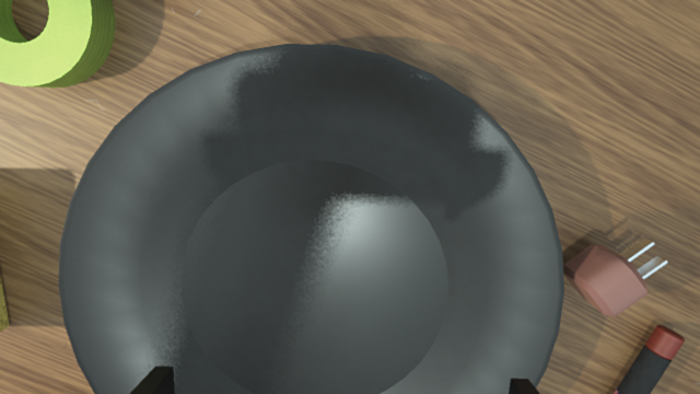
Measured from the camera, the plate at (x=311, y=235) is 22.3 centimeters away.
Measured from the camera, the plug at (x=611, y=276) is 19.9 centimeters away.
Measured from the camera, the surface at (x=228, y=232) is 22.3 centimeters away.
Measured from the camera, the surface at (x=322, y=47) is 18.5 centimeters away.
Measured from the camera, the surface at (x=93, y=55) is 19.6 centimeters away.
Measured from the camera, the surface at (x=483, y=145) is 19.7 centimeters away.
